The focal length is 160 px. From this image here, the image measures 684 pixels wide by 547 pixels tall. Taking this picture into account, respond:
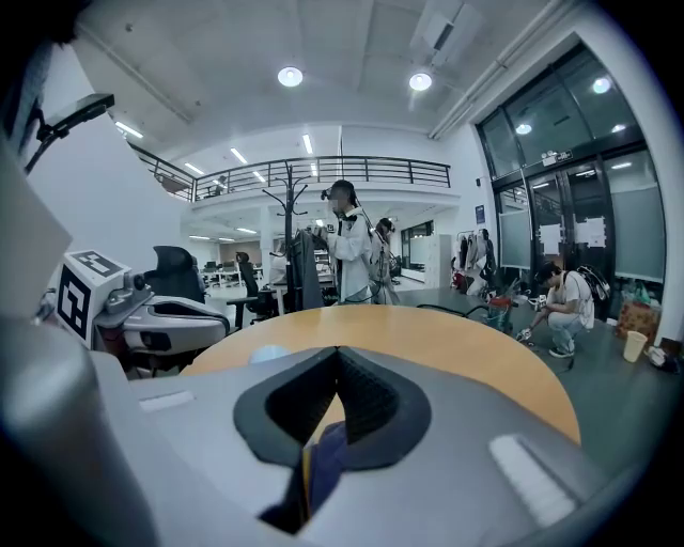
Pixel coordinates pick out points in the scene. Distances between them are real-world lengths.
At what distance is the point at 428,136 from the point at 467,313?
4873 mm

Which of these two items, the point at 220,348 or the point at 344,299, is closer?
the point at 220,348

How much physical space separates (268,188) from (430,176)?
413.6 cm

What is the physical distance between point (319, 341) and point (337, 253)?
705mm

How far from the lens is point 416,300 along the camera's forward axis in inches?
123.09

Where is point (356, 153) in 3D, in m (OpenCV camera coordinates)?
(0.432, -3.052, 3.684)

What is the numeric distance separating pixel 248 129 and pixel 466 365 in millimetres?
5628

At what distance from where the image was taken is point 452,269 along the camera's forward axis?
3673 millimetres

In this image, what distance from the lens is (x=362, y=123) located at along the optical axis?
3.352 metres

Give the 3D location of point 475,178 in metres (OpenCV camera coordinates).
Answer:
(3.162, -2.123, 2.818)

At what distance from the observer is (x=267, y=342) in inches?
19.44

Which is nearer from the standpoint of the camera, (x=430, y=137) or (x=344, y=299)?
(x=344, y=299)

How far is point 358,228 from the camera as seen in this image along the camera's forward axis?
1.135m

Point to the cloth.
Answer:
[323,465]

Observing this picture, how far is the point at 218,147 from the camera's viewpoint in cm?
350.6

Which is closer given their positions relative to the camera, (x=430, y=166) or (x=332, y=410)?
(x=332, y=410)

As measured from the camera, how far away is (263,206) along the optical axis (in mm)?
3421

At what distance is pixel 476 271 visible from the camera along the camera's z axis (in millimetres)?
2862
